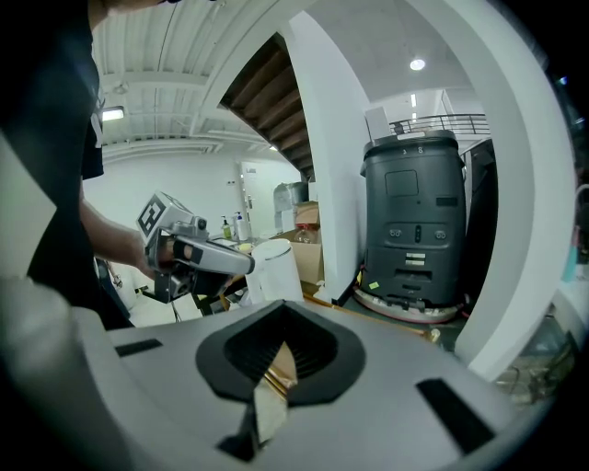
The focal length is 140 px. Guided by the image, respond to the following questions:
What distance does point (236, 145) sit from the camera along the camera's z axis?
3.036 m

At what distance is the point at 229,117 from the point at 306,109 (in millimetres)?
1944

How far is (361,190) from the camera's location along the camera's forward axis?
3.463 ft

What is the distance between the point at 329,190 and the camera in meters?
0.714

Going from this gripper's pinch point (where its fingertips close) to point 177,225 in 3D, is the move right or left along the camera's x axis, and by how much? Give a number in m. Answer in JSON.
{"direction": "left", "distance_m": 0.154}

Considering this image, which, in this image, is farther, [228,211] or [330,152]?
[228,211]

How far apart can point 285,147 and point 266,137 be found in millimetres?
378

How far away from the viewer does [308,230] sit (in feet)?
4.556

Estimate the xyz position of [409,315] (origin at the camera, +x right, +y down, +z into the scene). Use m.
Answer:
(0.681, 0.460, 0.578)

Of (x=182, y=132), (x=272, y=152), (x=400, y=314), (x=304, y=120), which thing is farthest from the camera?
(x=272, y=152)

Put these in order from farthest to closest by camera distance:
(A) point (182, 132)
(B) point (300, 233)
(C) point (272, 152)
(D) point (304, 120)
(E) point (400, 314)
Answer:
(C) point (272, 152)
(A) point (182, 132)
(D) point (304, 120)
(B) point (300, 233)
(E) point (400, 314)

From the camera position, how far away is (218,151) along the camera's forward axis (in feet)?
9.087

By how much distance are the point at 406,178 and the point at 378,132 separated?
1.442 metres

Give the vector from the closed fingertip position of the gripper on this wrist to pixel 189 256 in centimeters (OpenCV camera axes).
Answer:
(-11.8, -2.6, 4.6)

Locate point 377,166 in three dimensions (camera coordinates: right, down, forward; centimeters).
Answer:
(46.2, -35.5, 61.2)

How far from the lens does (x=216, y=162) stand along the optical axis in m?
2.791

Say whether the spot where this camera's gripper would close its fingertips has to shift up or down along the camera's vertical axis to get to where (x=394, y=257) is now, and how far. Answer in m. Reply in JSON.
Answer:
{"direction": "down", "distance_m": 0.067}

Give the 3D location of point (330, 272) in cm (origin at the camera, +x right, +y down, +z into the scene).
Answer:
(26.3, 23.7, 83.8)

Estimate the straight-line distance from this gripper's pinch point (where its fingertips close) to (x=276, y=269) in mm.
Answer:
298

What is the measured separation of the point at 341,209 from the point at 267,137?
2124 millimetres

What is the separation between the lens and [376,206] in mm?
676

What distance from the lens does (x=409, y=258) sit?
23.17 inches

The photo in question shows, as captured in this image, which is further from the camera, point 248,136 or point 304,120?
point 248,136

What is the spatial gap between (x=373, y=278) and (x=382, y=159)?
678 millimetres

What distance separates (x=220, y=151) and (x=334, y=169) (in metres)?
3.217

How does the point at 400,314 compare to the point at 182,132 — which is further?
the point at 182,132

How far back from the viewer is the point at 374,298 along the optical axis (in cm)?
76.1
